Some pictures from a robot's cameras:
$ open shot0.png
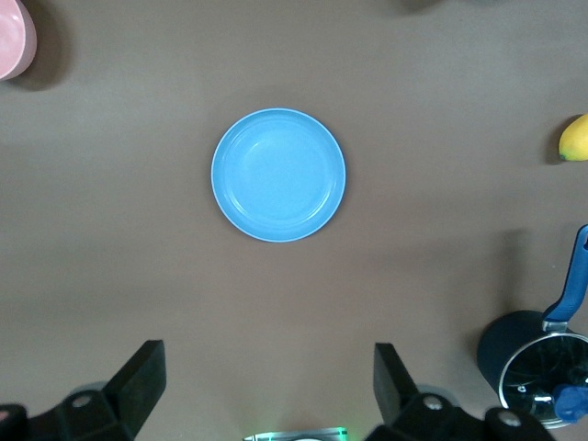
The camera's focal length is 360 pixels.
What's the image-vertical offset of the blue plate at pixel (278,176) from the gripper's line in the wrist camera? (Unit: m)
up 0.085

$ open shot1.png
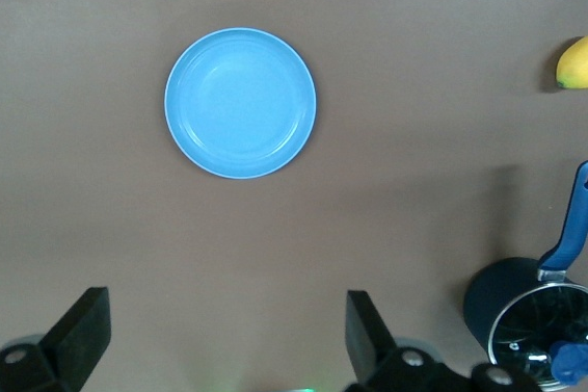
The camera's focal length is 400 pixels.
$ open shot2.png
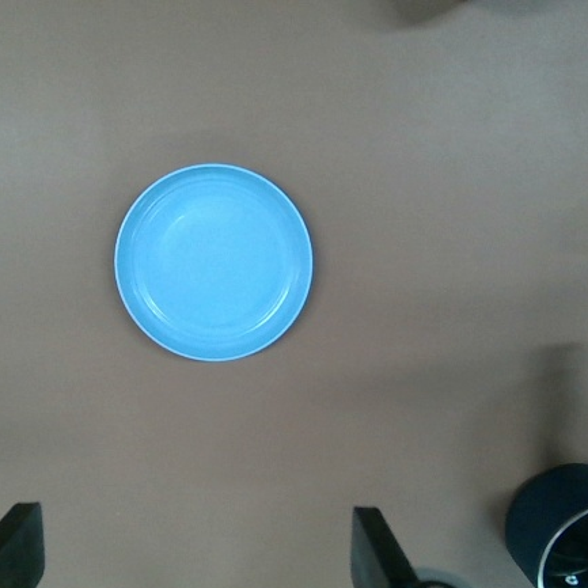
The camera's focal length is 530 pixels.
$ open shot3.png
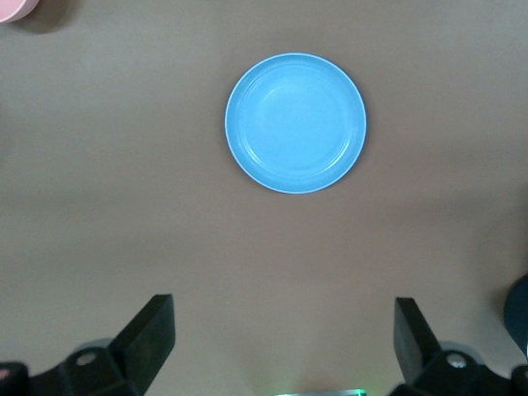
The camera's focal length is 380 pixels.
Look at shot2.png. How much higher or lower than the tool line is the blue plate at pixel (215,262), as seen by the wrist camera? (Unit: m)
up 0.082

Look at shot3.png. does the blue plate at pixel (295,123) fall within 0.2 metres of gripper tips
No

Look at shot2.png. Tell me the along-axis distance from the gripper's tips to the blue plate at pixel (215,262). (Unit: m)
0.396

